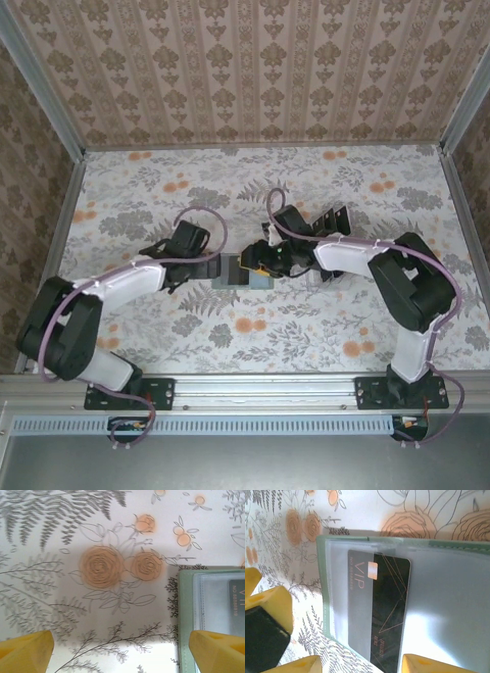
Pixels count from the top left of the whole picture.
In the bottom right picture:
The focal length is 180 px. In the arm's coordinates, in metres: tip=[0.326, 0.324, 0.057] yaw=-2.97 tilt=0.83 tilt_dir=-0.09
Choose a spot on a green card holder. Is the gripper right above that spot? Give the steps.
Green card holder: pixel (467, 600)
Spot straight below the gripper: (397, 640)
Offset right in the image ≈ 0.036 m
Offset up in the image ≈ 0.034 m
Image right, in the arm's axes = (cos(yaw), sin(yaw)) = (cos(-2.97), sin(-2.97)) = (-0.985, -0.171)
Image up, in the arm's axes = (-sin(yaw), cos(yaw)) = (0.171, -0.985)
Move = offset right × image right + offset up × image up = 0.036 × (-0.985, -0.171) + 0.034 × (0.171, -0.985) = (-0.030, -0.040) m
Goal = tip + move = (0.326, 0.324) + (-0.030, -0.040) = (0.296, 0.284) m
Distance to move = √((-0.030)² + (-0.040)²) = 0.050 m
Lined up (within 0.02 m)? 0.050 ≥ 0.02, so no
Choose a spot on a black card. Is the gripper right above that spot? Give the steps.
Black card: pixel (388, 608)
Spot straight below the gripper: (397, 640)
Offset right in the image ≈ -0.008 m
Offset up in the image ≈ 0.021 m
Image right, in the arm's axes = (cos(yaw), sin(yaw)) = (cos(-2.97), sin(-2.97)) = (-0.985, -0.171)
Image up, in the arm's axes = (-sin(yaw), cos(yaw)) = (0.171, -0.985)
Move = offset right × image right + offset up × image up = -0.008 × (-0.985, -0.171) + 0.021 × (0.171, -0.985) = (0.011, -0.019) m
Goal = tip + move = (0.326, 0.324) + (0.011, -0.019) = (0.337, 0.305) m
Distance to move = √(0.011² + (-0.019)²) = 0.022 m
Lined up (within 0.02 m)? 0.022 ≥ 0.02, so no
